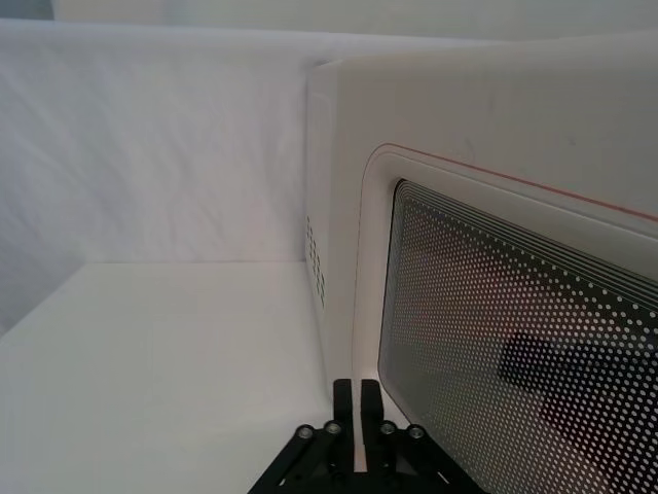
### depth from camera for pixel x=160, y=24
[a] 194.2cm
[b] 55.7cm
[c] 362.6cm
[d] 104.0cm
b

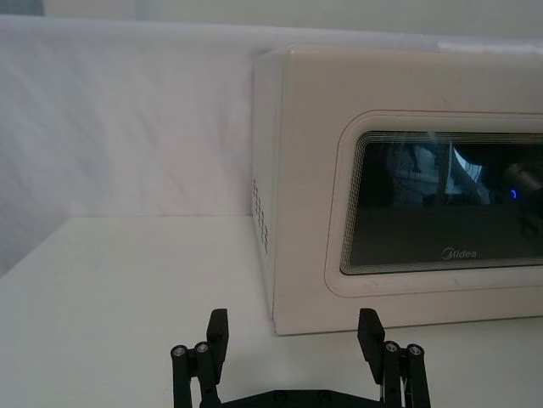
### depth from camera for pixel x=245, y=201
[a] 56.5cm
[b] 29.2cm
a

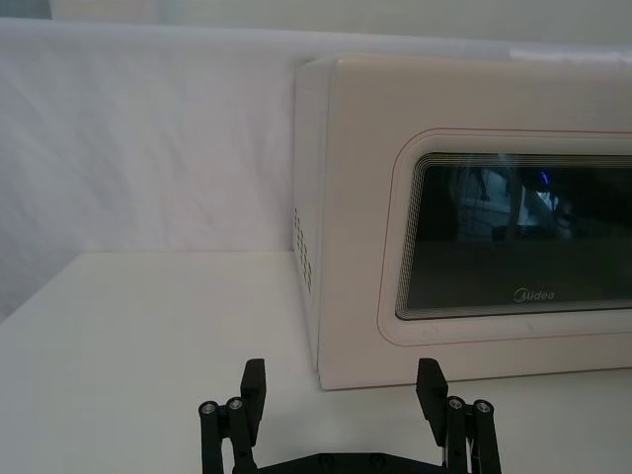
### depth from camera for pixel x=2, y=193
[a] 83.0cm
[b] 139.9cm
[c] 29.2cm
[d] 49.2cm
d

